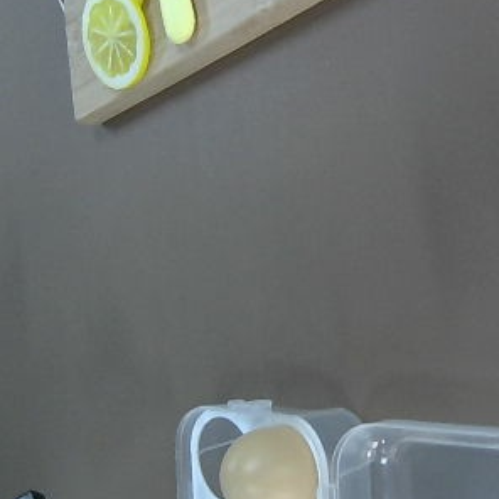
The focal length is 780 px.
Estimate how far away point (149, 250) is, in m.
0.47
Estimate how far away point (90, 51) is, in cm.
45.9
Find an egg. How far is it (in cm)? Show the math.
Pixel: (267, 467)
Edge pixels: (219, 476), (317, 476)
Size in pixels = 317 - 219 = 98 px
True size: about 4.1 cm
Depth = focal length * true size / size in pixels = 780 * 4.1 / 98 = 32.6 cm
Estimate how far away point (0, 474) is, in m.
0.62
